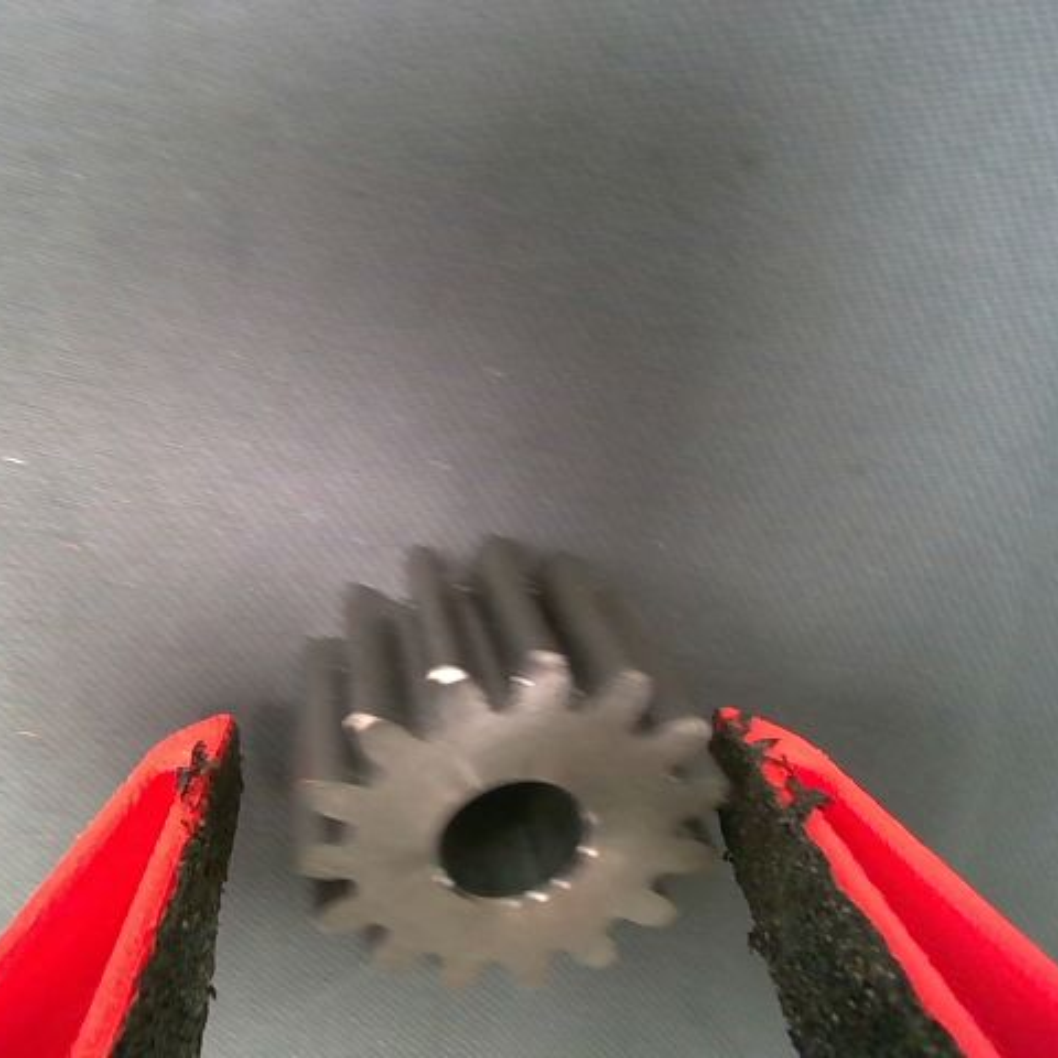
0.08m wide hole, the small gear pass or not
Yes.
Depth estimate for the small gear, please. Tell me briefly.
Around 0.082m.
